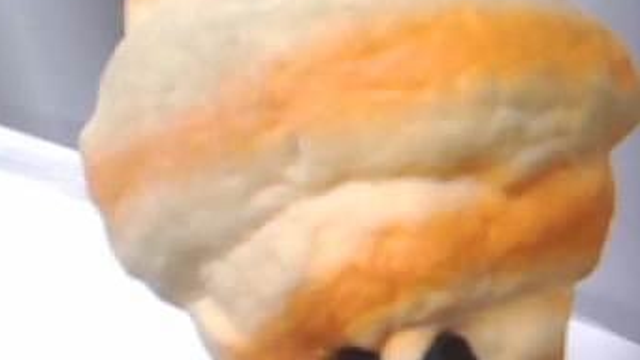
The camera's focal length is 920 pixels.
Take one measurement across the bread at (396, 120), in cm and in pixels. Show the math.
Real size: about 6.7 cm
Opposite edges: (124, 36), (615, 188)
Size in the image = sqrt((615 - 124)^2 + (188 - 36)^2) = 514 px
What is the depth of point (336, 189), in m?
0.107
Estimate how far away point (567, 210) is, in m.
0.116
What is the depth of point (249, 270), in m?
0.108
